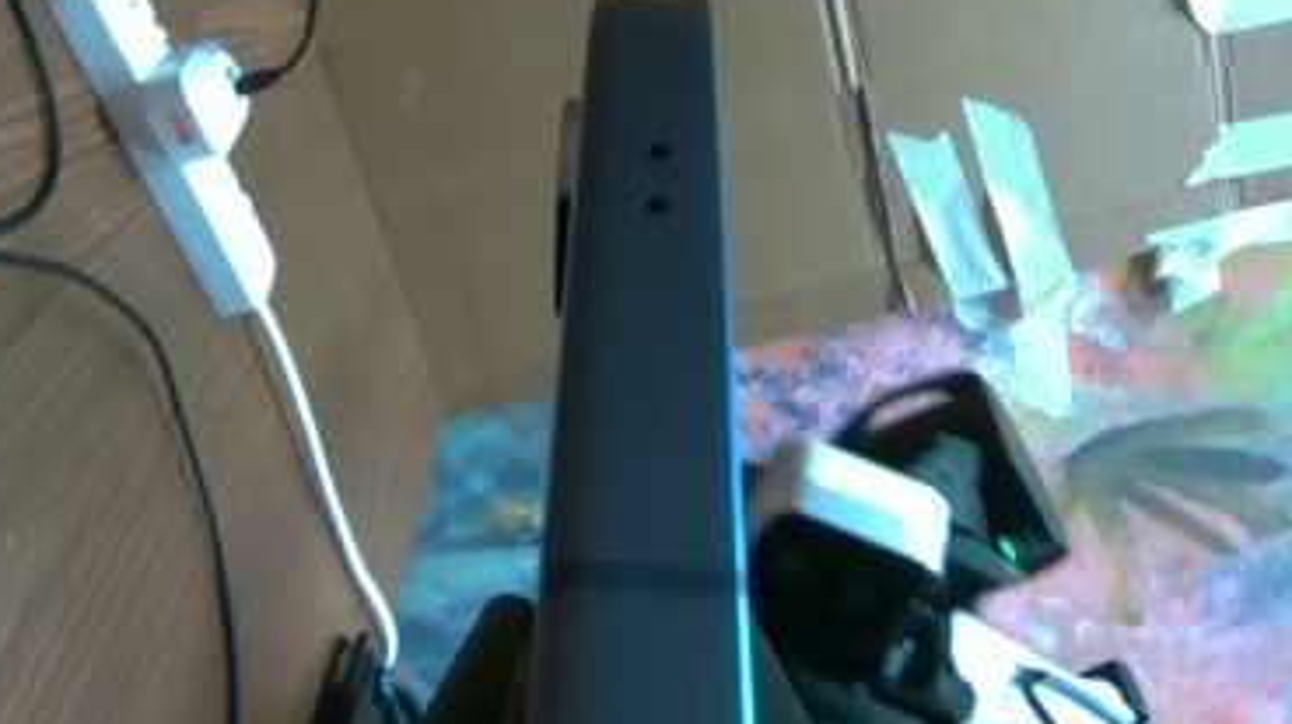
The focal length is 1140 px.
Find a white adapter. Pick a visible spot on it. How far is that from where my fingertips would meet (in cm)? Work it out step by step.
Where the fingertips would meet: at (558, 653), depth ≈ 9.5 cm
White adapter: at (166, 89), depth ≈ 57.3 cm
Ahead = object depth - fingertip depth = 57.3 - 9.5 = 47.8 cm
Right of the fingertips ≈ -20.3 cm
Down from the fingertips ≈ -11.5 cm
Distance = sqrt(ahead^2 + right^2 + down^2) = sqrt(47.8^2 + (-20.3)^2 + (-11.5)^2) = 53.2 cm
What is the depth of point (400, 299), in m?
1.063
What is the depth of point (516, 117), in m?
1.018
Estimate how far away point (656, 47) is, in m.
0.109
